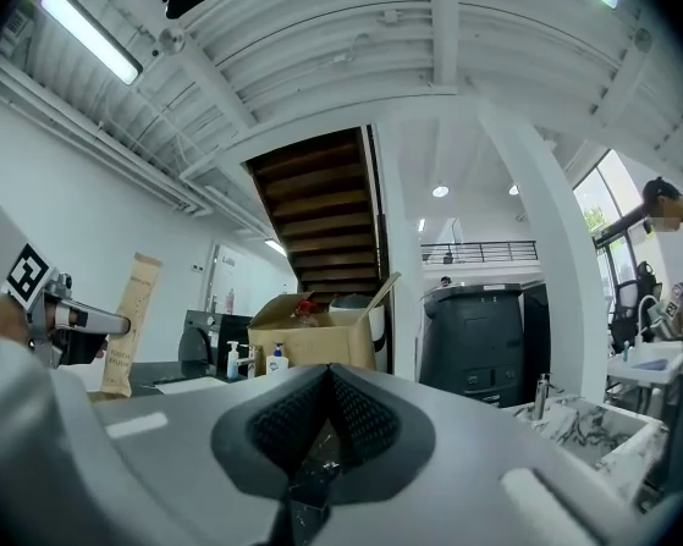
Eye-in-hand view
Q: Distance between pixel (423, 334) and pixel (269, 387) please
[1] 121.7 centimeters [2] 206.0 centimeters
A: [1]
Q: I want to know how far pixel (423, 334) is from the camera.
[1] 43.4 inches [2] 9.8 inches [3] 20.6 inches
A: [1]
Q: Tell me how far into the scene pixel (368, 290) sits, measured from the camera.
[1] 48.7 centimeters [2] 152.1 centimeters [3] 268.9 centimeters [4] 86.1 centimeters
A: [3]
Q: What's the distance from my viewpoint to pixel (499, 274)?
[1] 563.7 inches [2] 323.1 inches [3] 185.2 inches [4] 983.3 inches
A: [3]
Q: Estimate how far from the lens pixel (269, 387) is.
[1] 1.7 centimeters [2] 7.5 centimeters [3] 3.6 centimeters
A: [2]
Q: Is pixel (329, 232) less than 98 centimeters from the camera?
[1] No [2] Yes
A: [1]
